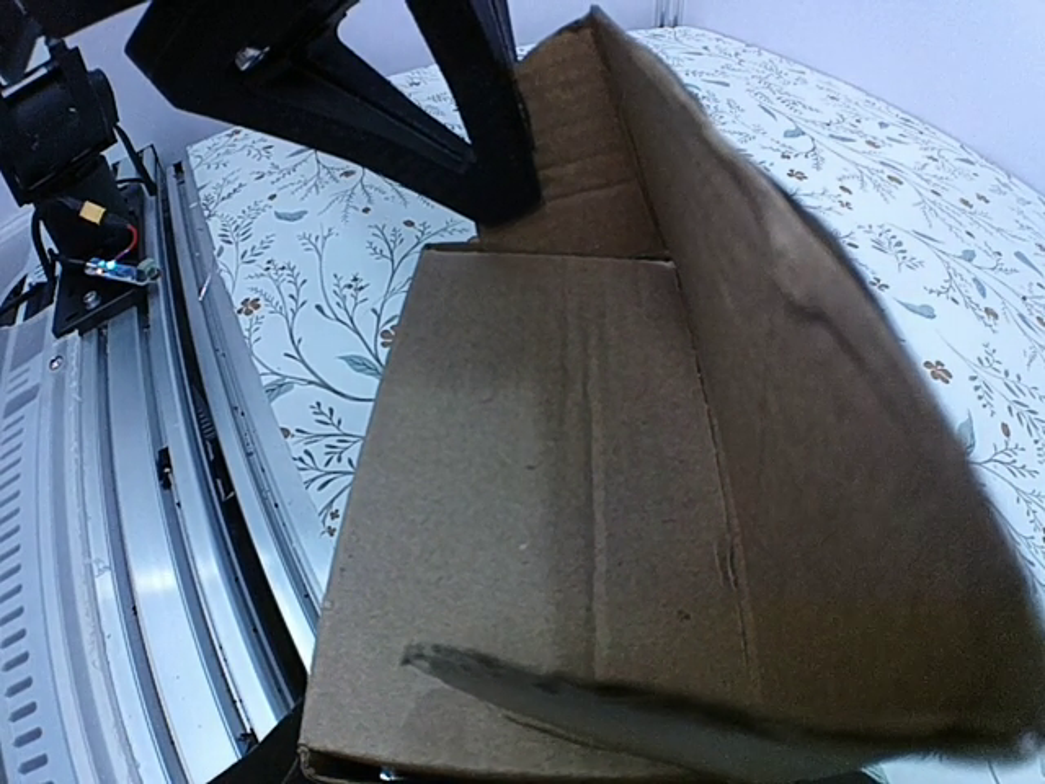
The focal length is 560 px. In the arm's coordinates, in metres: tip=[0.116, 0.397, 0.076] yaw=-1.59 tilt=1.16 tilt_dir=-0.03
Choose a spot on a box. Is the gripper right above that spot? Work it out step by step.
Box: pixel (555, 492)
Where the gripper would land: (531, 675)
Offset right in the picture ≈ 0.003 m
Offset up in the picture ≈ 0.020 m
Picture right, in the arm's axes = (cos(yaw), sin(yaw)) = (cos(-1.59), sin(-1.59)) = (-0.019, -1.000)
Picture up, in the arm's axes = (-sin(yaw), cos(yaw)) = (1.000, -0.019)
Move = offset right · picture right + offset up · picture up = 0.003 · (-0.019, -1.000) + 0.020 · (1.000, -0.019) = (0.020, -0.003) m
New position = tip + move = (0.116, 0.397) + (0.020, -0.003) = (0.136, 0.394) m
Distance to move = √(0.020² + (-0.003)²) = 0.02022 m
Lined up (within 0.02 m)? 0.02022 ≥ 0.02, so no
